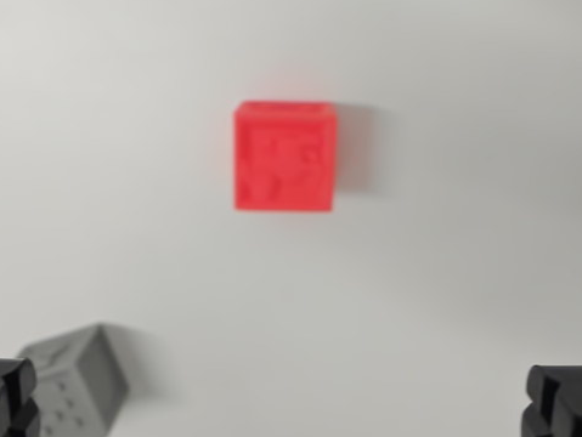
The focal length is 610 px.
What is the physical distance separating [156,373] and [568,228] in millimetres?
286

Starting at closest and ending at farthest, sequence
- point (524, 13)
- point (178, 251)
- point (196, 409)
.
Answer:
point (524, 13), point (178, 251), point (196, 409)

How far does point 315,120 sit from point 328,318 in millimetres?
146

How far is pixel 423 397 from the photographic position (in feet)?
1.389

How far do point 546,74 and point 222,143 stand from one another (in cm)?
19.6

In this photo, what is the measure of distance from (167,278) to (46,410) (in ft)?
0.344

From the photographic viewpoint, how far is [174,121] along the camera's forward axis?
372mm

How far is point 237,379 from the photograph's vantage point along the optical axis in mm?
421

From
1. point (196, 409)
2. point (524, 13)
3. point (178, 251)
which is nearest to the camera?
point (524, 13)

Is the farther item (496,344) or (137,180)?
(496,344)

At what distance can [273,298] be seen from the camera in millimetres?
404

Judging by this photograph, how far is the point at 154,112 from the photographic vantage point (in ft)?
1.216

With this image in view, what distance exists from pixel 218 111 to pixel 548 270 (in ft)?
0.763

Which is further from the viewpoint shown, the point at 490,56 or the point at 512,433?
the point at 512,433

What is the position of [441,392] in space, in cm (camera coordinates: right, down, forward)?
(10.3, 11.9, 42.2)

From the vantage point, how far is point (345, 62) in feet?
1.186

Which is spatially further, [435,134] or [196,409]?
[196,409]

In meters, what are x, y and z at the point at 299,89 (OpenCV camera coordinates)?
(0.005, -0.077, 0.366)

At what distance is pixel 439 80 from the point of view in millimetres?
364

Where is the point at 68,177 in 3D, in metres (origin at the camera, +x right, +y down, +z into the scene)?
(-0.138, -0.025, 0.383)

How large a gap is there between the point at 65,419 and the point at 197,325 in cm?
9.6

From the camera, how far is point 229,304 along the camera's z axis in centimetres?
40.5

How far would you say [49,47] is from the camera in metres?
0.361
